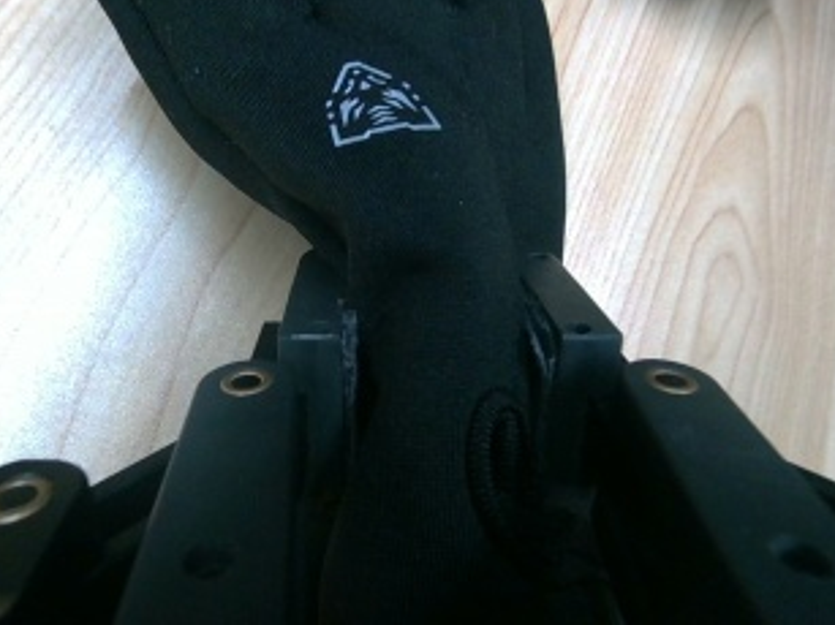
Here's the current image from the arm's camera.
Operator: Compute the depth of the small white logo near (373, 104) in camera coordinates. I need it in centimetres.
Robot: about 9.5 centimetres
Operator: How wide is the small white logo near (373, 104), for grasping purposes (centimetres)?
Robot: about 1.4 centimetres
